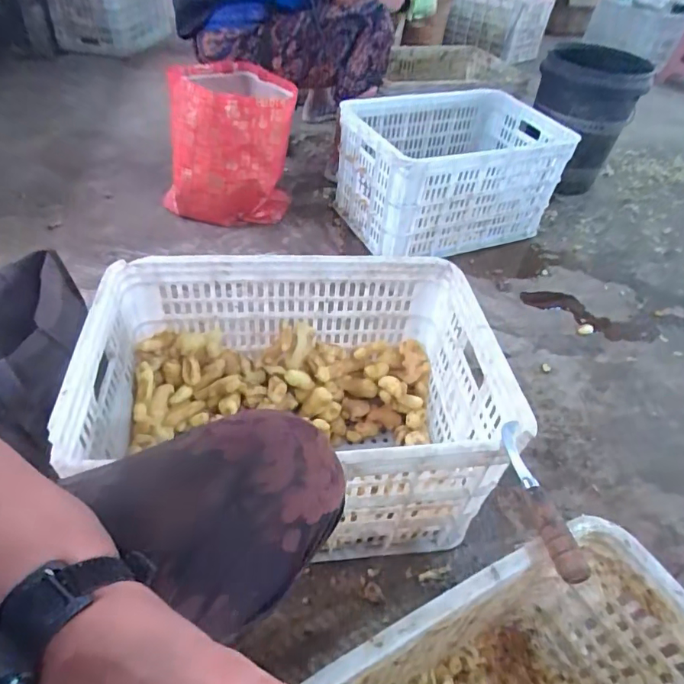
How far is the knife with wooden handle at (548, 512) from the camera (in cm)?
48.4
